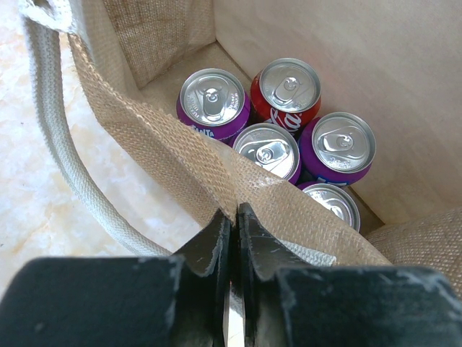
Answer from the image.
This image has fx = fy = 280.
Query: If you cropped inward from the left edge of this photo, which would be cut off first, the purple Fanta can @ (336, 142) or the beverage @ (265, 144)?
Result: The beverage.
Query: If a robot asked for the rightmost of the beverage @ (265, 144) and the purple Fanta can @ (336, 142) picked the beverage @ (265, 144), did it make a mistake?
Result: Yes.
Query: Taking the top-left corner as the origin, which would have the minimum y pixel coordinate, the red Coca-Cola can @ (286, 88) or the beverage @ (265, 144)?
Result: The red Coca-Cola can.
